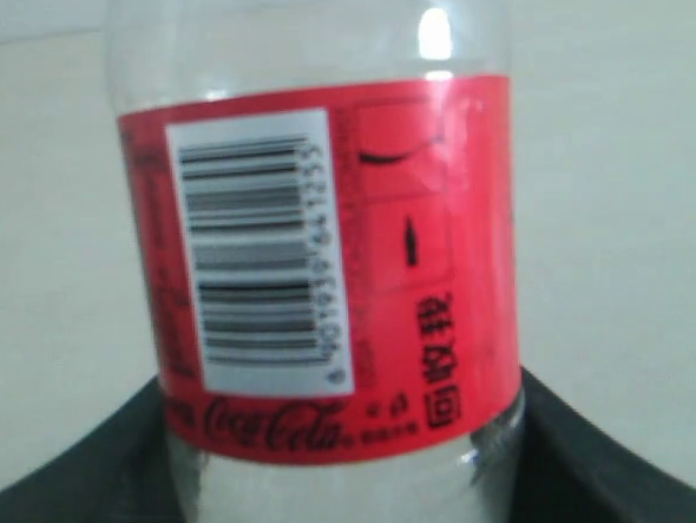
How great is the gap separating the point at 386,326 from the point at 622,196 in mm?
325

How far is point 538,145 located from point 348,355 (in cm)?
33.4

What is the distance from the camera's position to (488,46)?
0.40 meters

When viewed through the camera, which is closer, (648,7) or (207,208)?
(207,208)

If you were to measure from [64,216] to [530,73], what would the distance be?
0.32 metres

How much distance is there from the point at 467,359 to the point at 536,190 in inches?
11.92

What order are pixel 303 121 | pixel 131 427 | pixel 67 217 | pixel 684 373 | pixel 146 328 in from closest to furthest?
pixel 303 121 < pixel 131 427 < pixel 684 373 < pixel 146 328 < pixel 67 217

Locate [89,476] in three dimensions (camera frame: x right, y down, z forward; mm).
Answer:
(-33, 27, 75)

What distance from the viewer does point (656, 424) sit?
29.3 cm

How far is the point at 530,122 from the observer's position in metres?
0.38

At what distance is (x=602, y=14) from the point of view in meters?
0.41

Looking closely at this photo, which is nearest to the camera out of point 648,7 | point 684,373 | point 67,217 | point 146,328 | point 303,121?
point 303,121

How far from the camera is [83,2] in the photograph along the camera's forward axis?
429 mm

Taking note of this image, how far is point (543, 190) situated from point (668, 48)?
0.15 meters

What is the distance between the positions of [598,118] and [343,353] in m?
0.36

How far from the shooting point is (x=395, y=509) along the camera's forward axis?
0.261ft

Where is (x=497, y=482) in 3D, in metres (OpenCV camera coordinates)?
(0.023, 0.034, 0.091)

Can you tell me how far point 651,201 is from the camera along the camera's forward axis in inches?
13.64

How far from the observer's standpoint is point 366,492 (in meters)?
0.08

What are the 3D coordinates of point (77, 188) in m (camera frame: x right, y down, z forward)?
(-0.178, -0.048, 0.383)

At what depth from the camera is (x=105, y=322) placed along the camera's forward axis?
0.34 metres

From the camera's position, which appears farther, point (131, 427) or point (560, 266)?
point (560, 266)

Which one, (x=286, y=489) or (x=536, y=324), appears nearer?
(x=286, y=489)
